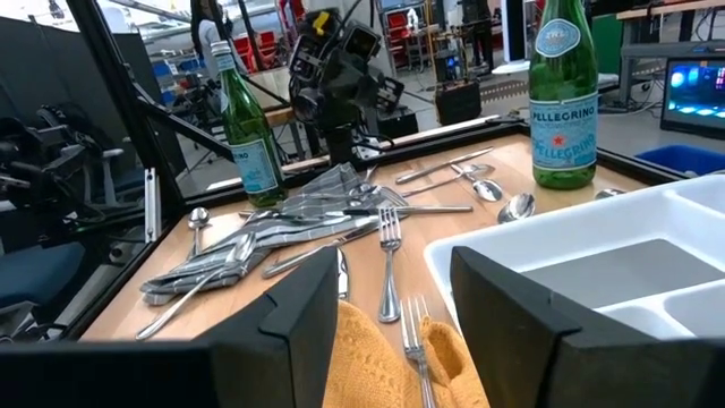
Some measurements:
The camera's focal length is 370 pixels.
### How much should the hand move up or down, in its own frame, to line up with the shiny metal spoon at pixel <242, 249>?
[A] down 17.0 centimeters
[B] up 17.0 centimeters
[A]

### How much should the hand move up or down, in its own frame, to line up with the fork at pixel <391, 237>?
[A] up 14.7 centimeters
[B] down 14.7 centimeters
[B]

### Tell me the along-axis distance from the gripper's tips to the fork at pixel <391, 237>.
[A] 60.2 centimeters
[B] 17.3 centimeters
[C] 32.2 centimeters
[C]

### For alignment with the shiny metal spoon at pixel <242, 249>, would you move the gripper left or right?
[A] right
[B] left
[B]

